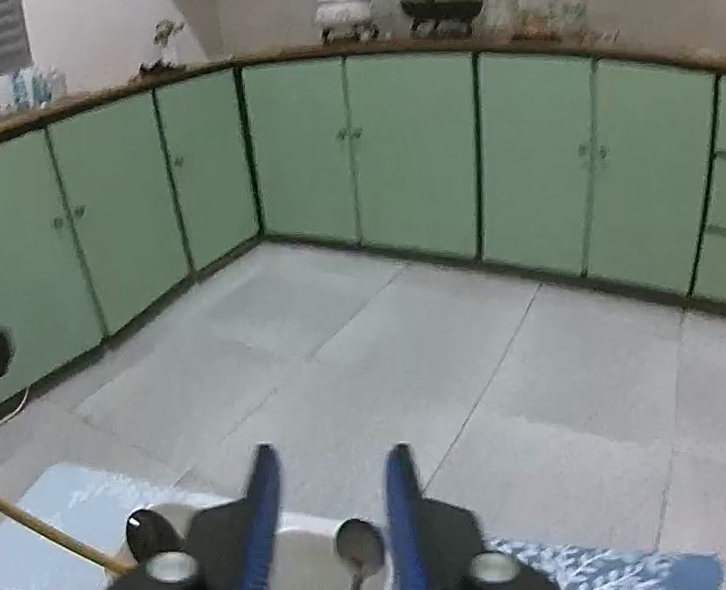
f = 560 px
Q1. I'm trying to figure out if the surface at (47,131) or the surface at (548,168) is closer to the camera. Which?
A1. the surface at (47,131)

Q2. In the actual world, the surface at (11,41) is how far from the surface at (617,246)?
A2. about 2.25 meters

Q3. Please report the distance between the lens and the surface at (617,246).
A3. about 1.64 meters

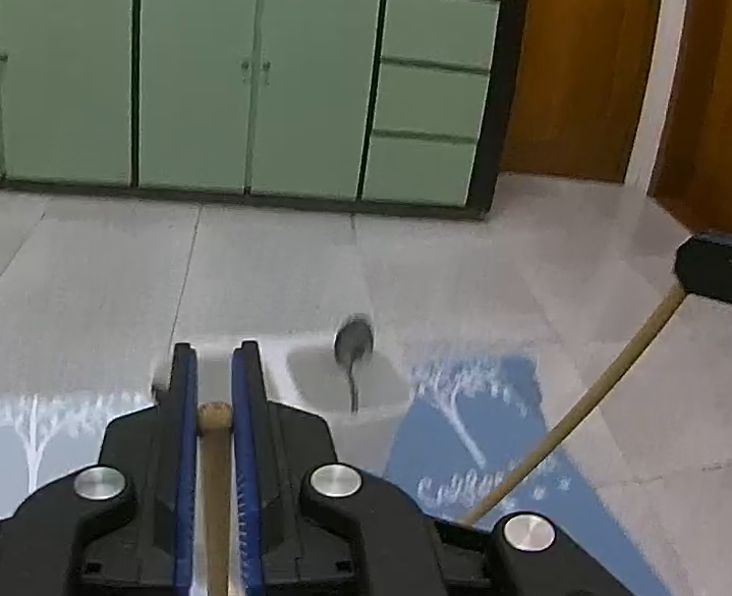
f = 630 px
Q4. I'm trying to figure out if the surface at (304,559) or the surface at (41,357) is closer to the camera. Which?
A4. the surface at (304,559)

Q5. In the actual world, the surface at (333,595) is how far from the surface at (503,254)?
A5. about 1.99 meters

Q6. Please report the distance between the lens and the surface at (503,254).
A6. about 2.00 meters

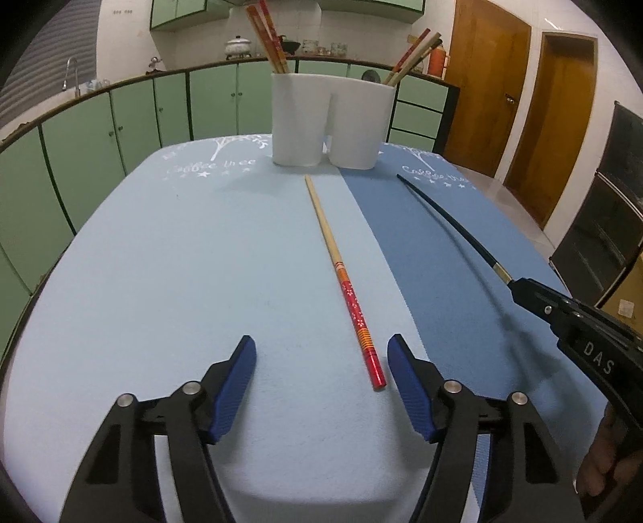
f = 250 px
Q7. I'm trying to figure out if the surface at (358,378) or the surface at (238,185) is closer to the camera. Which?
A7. the surface at (358,378)

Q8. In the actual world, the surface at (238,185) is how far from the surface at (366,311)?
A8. about 0.20 meters

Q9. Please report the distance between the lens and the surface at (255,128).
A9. about 1.68 meters

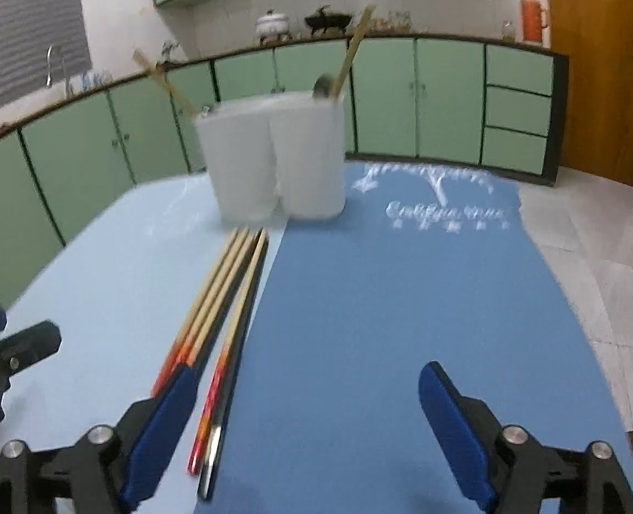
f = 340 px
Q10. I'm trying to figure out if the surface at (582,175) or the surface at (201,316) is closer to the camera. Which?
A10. the surface at (201,316)

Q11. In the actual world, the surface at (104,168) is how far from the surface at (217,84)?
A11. about 1.04 meters

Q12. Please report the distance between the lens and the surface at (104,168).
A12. about 1.35 meters

